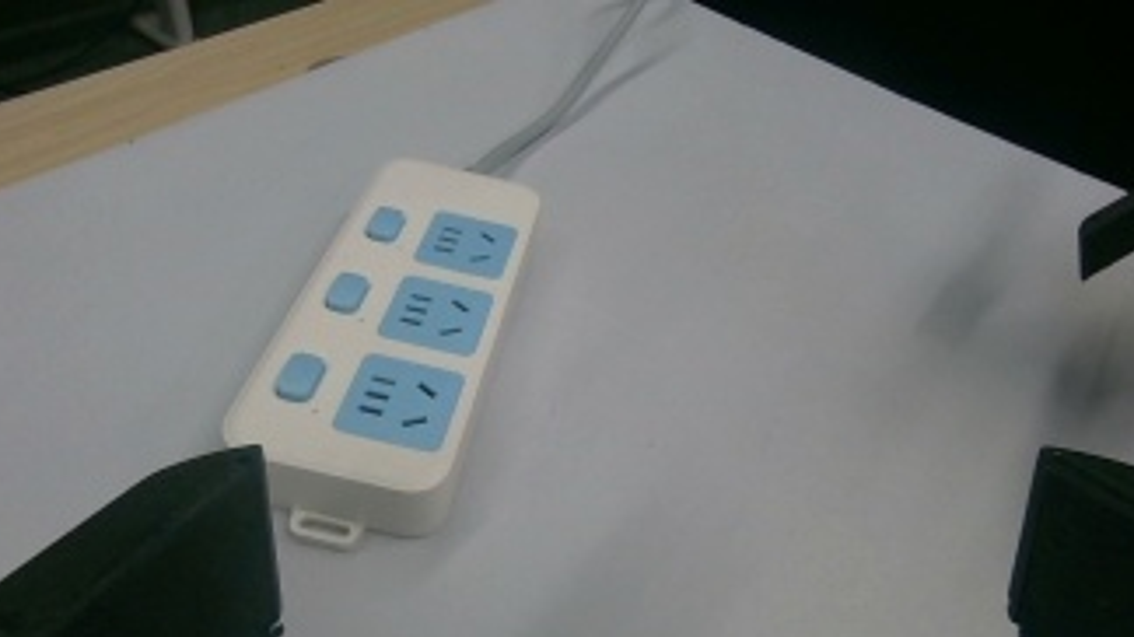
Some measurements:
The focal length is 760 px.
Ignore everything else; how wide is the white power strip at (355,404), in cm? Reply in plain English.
The physical width of the white power strip at (355,404) comes out to 7.1 cm.

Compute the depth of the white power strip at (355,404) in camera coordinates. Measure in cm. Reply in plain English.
The z-distance from the camera to the white power strip at (355,404) is 23.8 cm.

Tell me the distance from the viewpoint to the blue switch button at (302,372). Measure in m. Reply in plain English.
The z-distance from the camera to the blue switch button at (302,372) is 0.241 m.

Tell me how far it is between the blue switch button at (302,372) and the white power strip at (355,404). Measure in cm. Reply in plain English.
The blue switch button at (302,372) and the white power strip at (355,404) are 2.1 cm apart.

